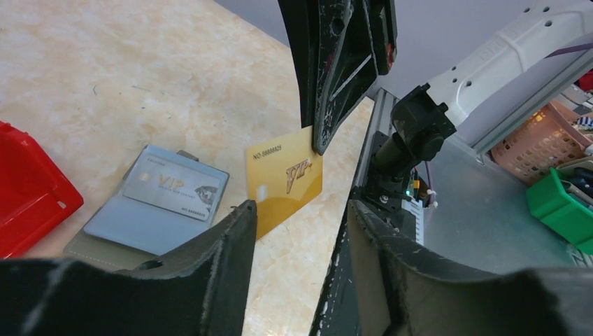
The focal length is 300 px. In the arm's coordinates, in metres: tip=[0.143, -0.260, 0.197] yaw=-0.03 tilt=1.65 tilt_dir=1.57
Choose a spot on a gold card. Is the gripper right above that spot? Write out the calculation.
Gold card: pixel (284, 164)
Going straight down, the gripper lands at: (223, 326)
Offset right in the picture ≈ -0.007 m, after correcting for the viewing angle (in raw pixels, the point is right of the landing spot)
Offset up in the picture ≈ 0.033 m
Picture right, in the arm's axes = (cos(yaw), sin(yaw)) = (cos(-0.03), sin(-0.03)) = (1.000, -0.030)
Picture up, in the arm's axes = (-sin(yaw), cos(yaw)) = (0.030, 1.000)
Move = offset right × picture right + offset up × picture up = -0.007 × (1.000, -0.030) + 0.033 × (0.030, 1.000) = (-0.006, 0.033) m
Target = tip + move = (0.143, -0.260) + (-0.006, 0.033) = (0.137, -0.227) m
Distance to move = √((-0.006)² + 0.033²) = 0.034 m
Lined up (within 0.02 m)? 0.034 ≥ 0.02, so no
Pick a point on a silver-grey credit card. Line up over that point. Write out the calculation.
Silver-grey credit card: pixel (166, 185)
Going straight down, the gripper lands at: (223, 326)
Offset right in the picture ≈ -0.089 m
Offset up in the picture ≈ 0.122 m
Picture right, in the arm's axes = (cos(yaw), sin(yaw)) = (cos(-0.03), sin(-0.03)) = (1.000, -0.030)
Picture up, in the arm's axes = (-sin(yaw), cos(yaw)) = (0.030, 1.000)
Move = offset right × picture right + offset up × picture up = -0.089 × (1.000, -0.030) + 0.122 × (0.030, 1.000) = (-0.085, 0.125) m
Target = tip + move = (0.143, -0.260) + (-0.085, 0.125) = (0.058, -0.135) m
Distance to move = √((-0.085)² + 0.125²) = 0.151 m
Lined up before the move (within 0.02 m)? 0.151 ≥ 0.02, so no
